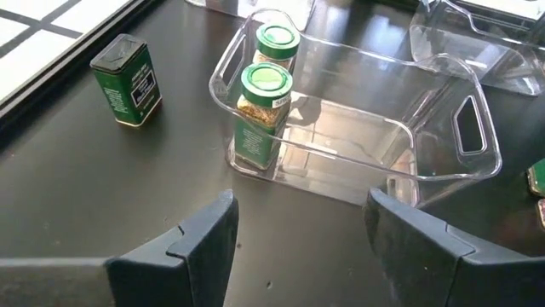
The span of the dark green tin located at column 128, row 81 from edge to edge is 0.057 meters.
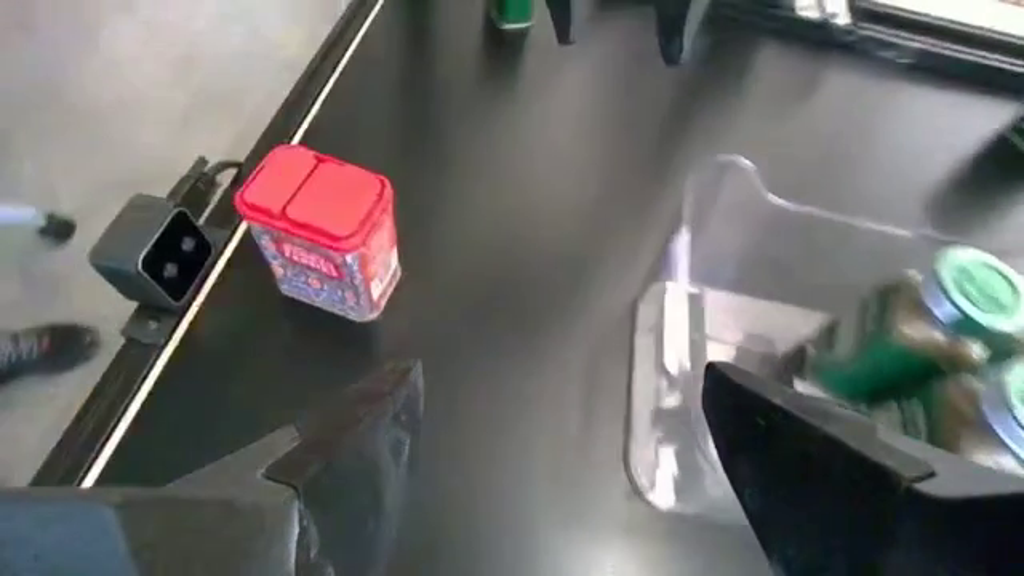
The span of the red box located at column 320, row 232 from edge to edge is 0.089 meters.
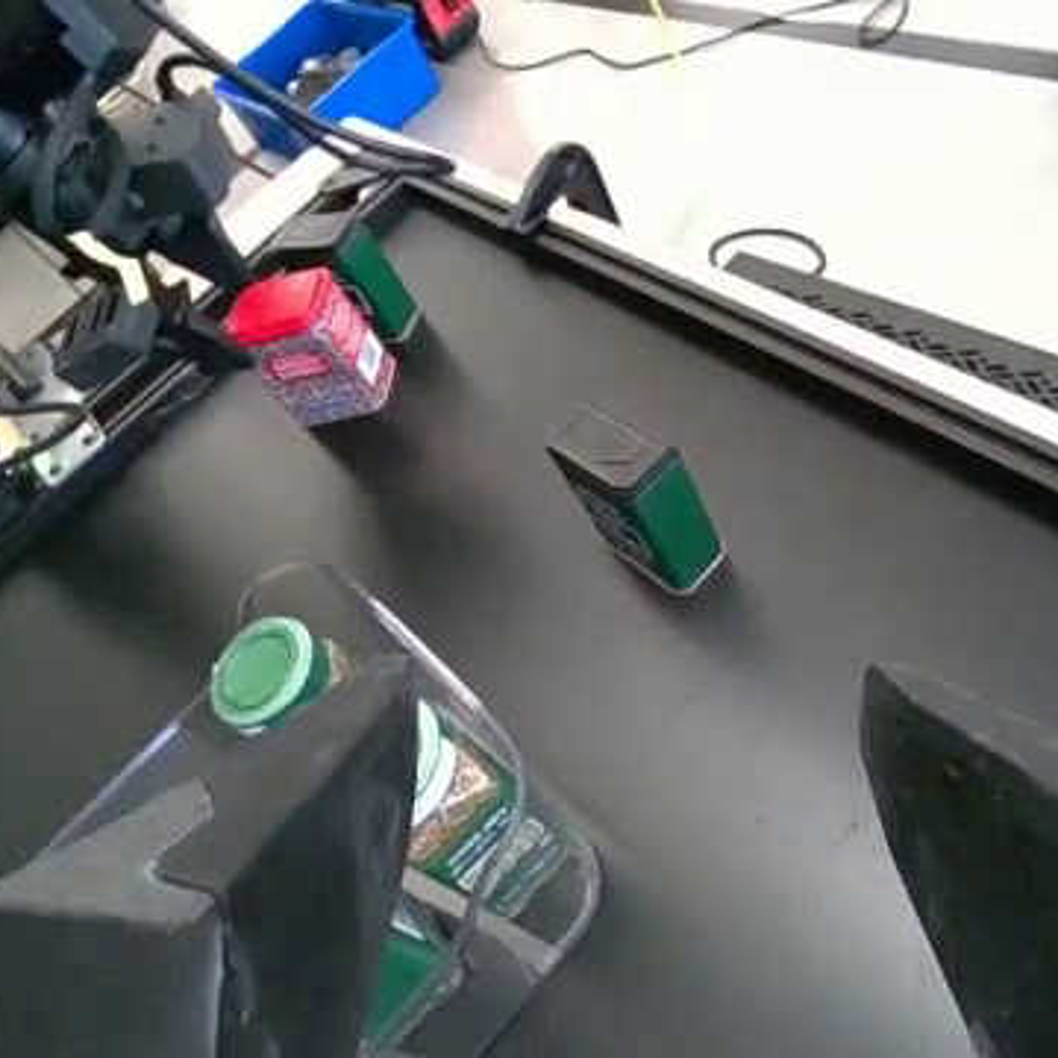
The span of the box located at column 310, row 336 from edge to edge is 0.098 meters.
